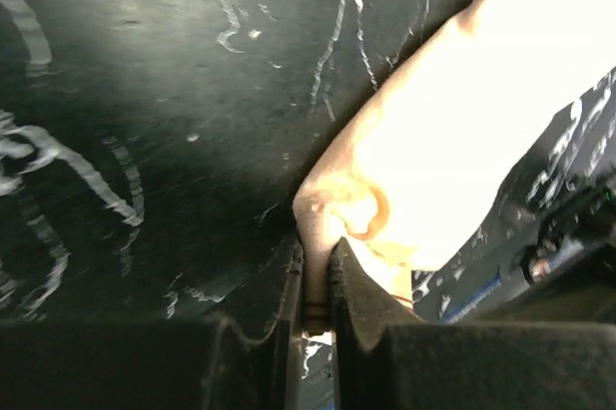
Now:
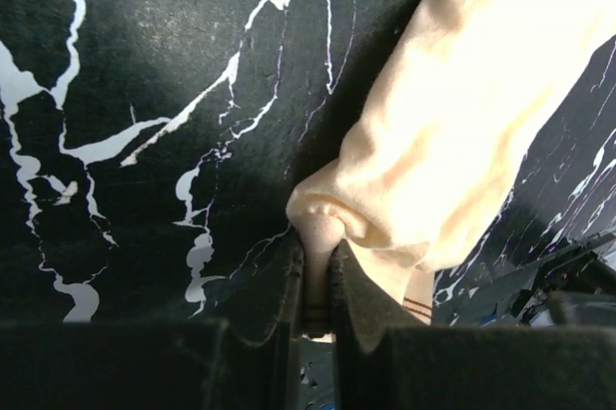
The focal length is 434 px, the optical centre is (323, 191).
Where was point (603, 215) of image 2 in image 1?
[611, 151]
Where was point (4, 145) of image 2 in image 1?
moved
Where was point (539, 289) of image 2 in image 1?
[546, 241]
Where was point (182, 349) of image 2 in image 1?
on the gripper
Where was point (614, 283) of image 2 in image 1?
out of view
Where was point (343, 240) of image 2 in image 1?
moved
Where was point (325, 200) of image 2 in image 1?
moved
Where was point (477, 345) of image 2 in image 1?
on the gripper
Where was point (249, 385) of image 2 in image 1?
on the gripper
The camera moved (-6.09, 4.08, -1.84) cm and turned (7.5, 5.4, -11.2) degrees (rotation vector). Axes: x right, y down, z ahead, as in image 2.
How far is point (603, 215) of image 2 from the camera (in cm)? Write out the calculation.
Same point in image 1: (611, 151)
Lens distortion: small
Without the rotation = (611, 151) rotated by (-7.5, -5.4, 11.2) degrees = (553, 258)
Disparity in x = 553 - 603 = -50 px
Pixels from centre = 553 - 323 = 230 px
Depth = (focal length * move right - pixels from centre * move ahead) / disparity = (434 * (-6.09) - 230 * (-1.84)) / (-50) = (-2643.06 - (-423.2)) / (-50) = -2219.86 / (-50) = 44.4 cm
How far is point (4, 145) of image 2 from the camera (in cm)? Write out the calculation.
Same point in image 1: it moved, so can't triangulate
Estimated depth ≈ 8.2 cm
